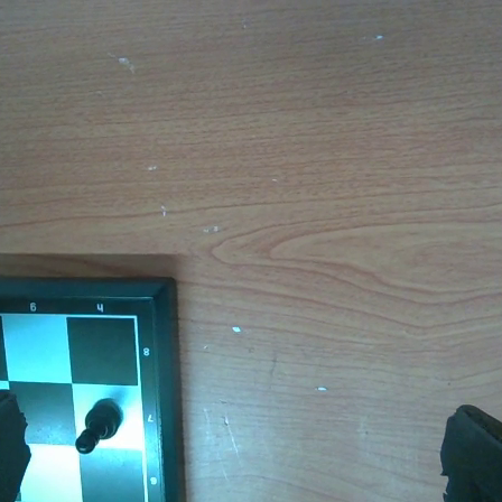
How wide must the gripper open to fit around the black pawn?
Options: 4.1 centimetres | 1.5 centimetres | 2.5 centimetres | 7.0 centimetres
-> 1.5 centimetres
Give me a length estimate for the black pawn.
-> 2.6 centimetres
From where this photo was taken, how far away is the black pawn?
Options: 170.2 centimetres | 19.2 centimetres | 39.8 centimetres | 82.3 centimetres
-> 19.2 centimetres
